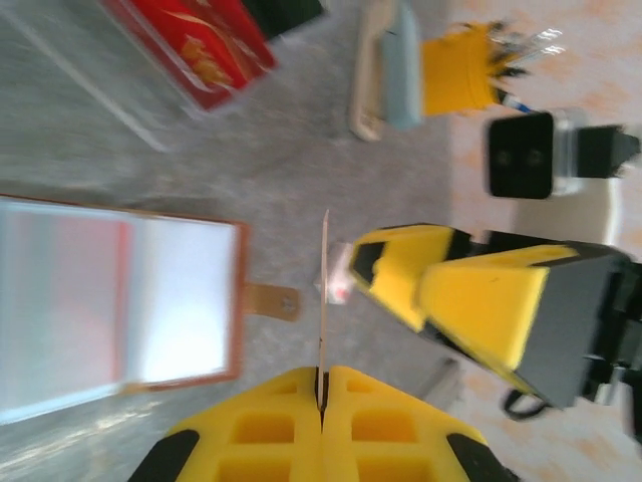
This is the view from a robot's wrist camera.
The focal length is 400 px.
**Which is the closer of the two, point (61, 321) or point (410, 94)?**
point (61, 321)

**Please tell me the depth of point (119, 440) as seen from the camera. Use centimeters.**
roughly 22.5 centimeters

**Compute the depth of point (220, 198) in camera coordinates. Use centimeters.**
roughly 28.0 centimeters

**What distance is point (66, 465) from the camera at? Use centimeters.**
roughly 20.2 centimeters

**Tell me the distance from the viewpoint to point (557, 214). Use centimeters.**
roughly 19.0 centimeters

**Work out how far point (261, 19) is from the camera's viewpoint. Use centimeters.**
roughly 21.8 centimeters

